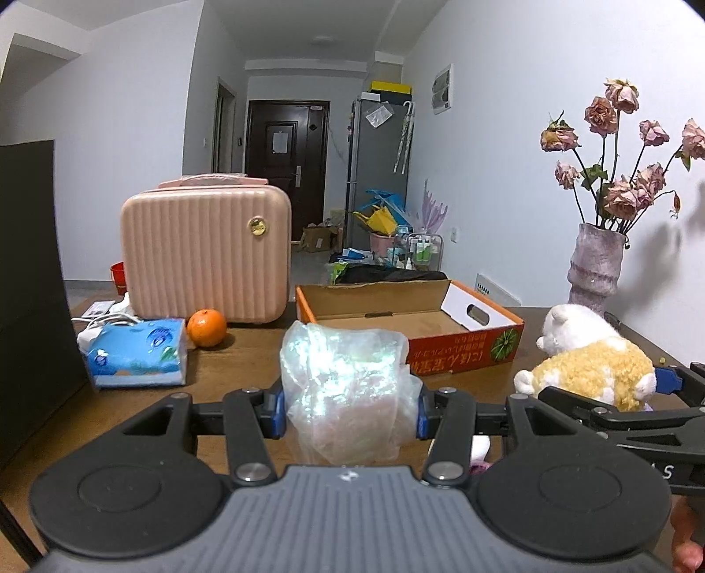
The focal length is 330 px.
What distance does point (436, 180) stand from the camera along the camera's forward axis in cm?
226.4

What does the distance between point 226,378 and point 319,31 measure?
12.472 ft

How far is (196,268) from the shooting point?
19.71 inches

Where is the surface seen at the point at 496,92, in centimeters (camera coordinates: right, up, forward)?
(74.0, 102.8, 133.0)

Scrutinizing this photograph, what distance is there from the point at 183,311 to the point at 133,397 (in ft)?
0.687

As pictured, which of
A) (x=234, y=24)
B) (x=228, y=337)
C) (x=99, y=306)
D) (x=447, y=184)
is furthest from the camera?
(x=234, y=24)

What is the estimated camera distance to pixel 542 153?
3.501 feet

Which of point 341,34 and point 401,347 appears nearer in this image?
point 401,347

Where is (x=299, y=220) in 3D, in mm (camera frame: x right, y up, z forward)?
(-760, 1092, 4741)

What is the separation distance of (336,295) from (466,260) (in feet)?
4.570

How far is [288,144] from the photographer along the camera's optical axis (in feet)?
14.161

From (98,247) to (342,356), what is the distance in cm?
328.7

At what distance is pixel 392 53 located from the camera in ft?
9.807

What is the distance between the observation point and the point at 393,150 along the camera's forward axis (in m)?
2.878

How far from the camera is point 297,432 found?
0.346 feet

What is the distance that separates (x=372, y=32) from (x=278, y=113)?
6.224 ft

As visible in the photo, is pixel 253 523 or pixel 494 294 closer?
pixel 253 523

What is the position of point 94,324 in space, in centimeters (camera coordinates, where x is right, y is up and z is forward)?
(-47.1, -5.5, 46.7)

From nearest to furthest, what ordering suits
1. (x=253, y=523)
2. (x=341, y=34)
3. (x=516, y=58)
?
(x=253, y=523)
(x=516, y=58)
(x=341, y=34)

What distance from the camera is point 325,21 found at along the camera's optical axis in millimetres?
2501

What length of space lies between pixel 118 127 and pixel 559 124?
3.094m

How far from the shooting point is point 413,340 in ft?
1.346
